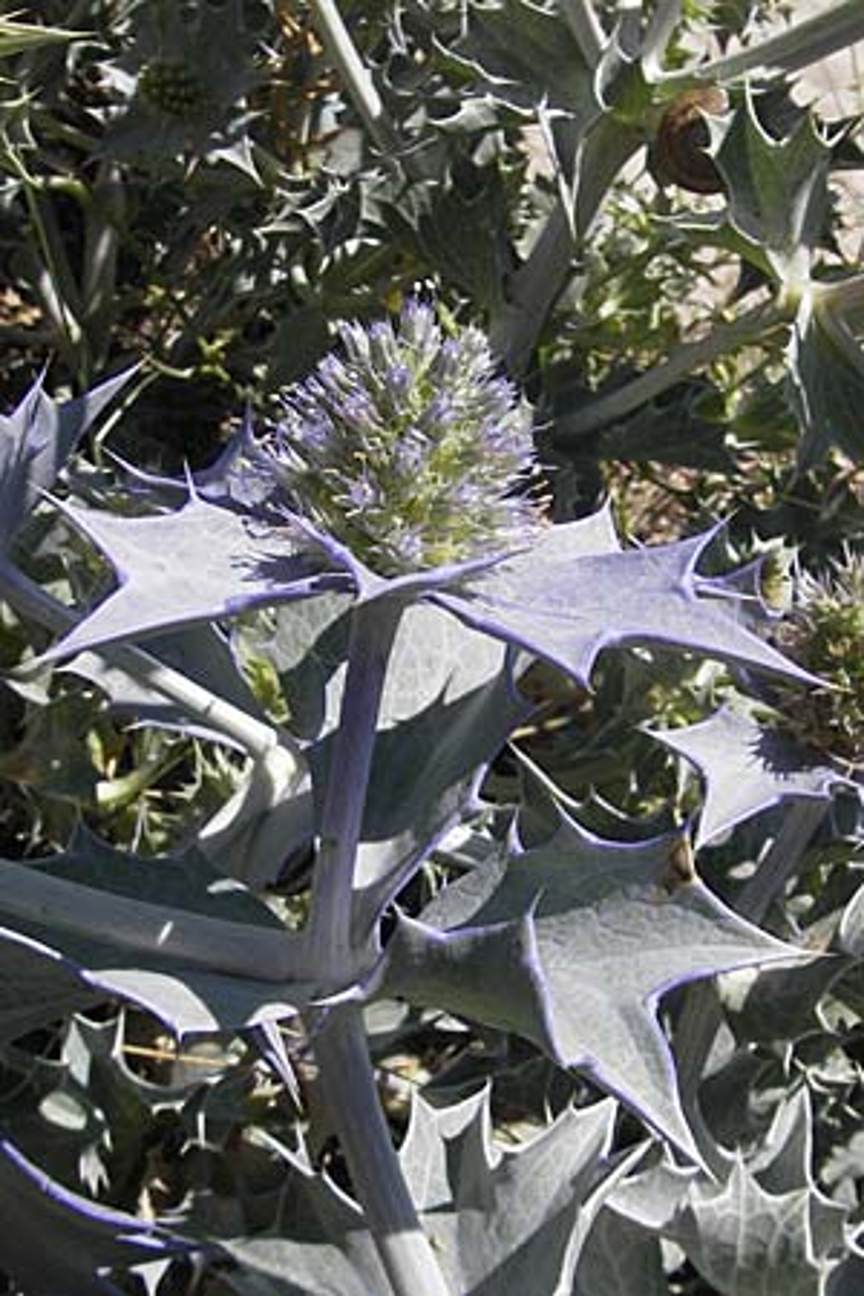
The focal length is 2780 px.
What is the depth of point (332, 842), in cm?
25.7
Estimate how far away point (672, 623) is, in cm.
23.0
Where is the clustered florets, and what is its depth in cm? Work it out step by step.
Location: (410, 447)
Edges: (321, 364), (522, 545)
Size in the image = sqrt((522 - 321)**2 + (545 - 364)**2) = 270 px
Actual size ~ 2.4 cm
Depth = focal length * actual size / size in the image = 2780 * 2.4 / 270 = 24.7 cm
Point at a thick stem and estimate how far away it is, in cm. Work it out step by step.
Location: (349, 790)
Edges: (326, 980), (375, 600)
Size in the image = sqrt((375 - 326)**2 + (980 - 600)**2) = 383 px
Actual size ~ 3.5 cm
Depth = focal length * actual size / size in the image = 2780 * 3.5 / 383 = 25.4 cm
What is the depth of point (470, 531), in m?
0.246
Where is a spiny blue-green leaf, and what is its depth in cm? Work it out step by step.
Location: (577, 957)
Edges: (396, 931), (793, 957)
Size in the image = sqrt((793 - 396)**2 + (957 - 931)**2) = 398 px
Actual size ~ 3.6 cm
Depth = focal length * actual size / size in the image = 2780 * 3.6 / 398 = 25.1 cm
